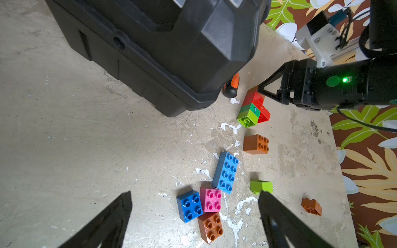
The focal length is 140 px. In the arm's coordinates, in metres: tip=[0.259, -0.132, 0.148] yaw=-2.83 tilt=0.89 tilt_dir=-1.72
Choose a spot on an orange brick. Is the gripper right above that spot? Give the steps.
Orange brick: at (211, 227)
Where the gripper would land: (152, 183)
Offset right in the picture ≈ 0.088 m
Offset up in the picture ≈ -0.062 m
Picture right, in the arm's axes = (cos(yaw), sin(yaw)) = (cos(-2.83), sin(-2.83)) = (-0.952, -0.307)
Picture up, in the arm's axes = (-sin(yaw), cos(yaw)) = (0.307, -0.952)
Move = offset right × picture right + offset up × picture up = 0.088 × (-0.952, -0.307) + (-0.062) × (0.307, -0.952) = (-0.103, 0.032) m
Target = tip + move = (0.259, -0.132) + (-0.103, 0.032) = (0.156, -0.100) m
Length of the move = √((-0.103)² + 0.032²) = 0.108 m
Lined up (within 0.02 m)? 0.108 ≥ 0.02, so no
